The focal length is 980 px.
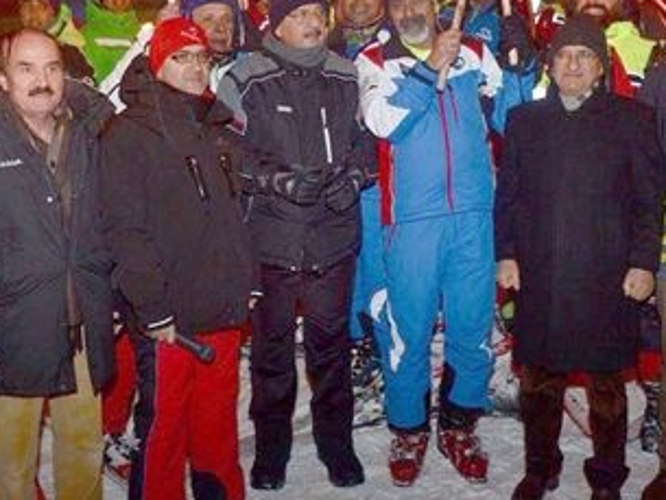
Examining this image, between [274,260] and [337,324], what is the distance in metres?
0.49

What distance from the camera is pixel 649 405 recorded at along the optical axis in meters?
5.76

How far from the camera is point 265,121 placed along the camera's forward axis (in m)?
4.91

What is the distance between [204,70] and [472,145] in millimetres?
1533

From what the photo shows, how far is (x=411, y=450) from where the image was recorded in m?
5.27

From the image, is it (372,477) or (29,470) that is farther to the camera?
(372,477)

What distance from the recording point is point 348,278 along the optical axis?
16.8ft

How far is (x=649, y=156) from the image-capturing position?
4664mm

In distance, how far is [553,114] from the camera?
476 cm

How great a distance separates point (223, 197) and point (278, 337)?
0.93 metres

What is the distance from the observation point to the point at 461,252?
16.9 ft

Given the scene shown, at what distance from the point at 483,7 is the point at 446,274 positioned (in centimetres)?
357

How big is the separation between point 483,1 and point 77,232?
17.4 ft

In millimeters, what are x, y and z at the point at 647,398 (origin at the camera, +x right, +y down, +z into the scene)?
(1830, 862, 5799)

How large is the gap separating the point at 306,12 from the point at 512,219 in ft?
4.88

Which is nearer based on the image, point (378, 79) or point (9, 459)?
point (9, 459)

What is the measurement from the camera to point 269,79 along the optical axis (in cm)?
496

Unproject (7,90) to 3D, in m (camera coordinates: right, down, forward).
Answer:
(-1.34, -0.65, 3.97)

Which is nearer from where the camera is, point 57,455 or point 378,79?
point 57,455

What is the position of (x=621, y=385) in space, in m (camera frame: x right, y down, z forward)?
(1.38, 0.65, 4.77)

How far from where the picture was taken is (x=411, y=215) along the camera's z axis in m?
5.17
